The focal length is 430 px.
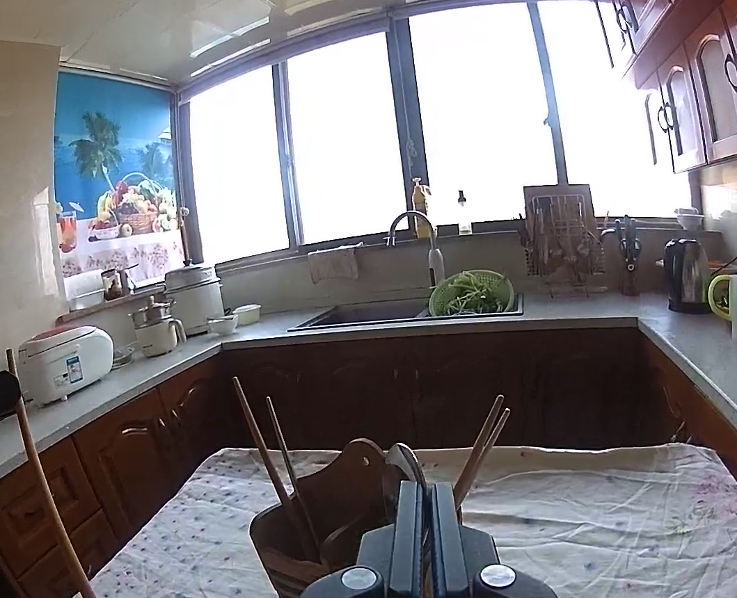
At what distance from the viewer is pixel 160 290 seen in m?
1.94

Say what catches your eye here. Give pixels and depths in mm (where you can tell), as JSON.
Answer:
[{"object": "rice cooker", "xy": [67, 365], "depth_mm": 1116}, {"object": "cloth", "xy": [620, 532], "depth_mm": 346}, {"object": "kettle", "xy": [687, 275], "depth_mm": 1027}, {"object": "green colander", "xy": [472, 295], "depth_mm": 1485}, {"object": "spoon", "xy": [408, 459]}, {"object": "wooden holder", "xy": [328, 532]}]

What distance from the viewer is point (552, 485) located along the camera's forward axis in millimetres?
458

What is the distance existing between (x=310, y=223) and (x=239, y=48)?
1.18m

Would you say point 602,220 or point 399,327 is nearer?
point 399,327

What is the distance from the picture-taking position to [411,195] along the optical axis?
194.2cm

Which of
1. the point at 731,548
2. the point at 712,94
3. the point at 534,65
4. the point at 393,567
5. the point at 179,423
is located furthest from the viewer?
the point at 534,65

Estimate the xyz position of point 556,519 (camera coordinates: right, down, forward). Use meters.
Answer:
(0.208, 0.241, 0.397)

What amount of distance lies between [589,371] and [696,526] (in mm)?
871

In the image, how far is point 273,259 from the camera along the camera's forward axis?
213.0 cm

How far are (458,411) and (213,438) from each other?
2.896ft

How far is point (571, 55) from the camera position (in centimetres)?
163.2

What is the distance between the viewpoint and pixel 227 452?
67.4 cm

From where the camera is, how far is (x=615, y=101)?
1.59m

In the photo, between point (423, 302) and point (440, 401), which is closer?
point (440, 401)

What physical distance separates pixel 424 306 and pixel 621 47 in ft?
4.41

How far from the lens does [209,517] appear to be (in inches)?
20.15

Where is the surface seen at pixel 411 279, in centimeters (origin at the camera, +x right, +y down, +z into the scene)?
(18.1, -8.5, 182.2)
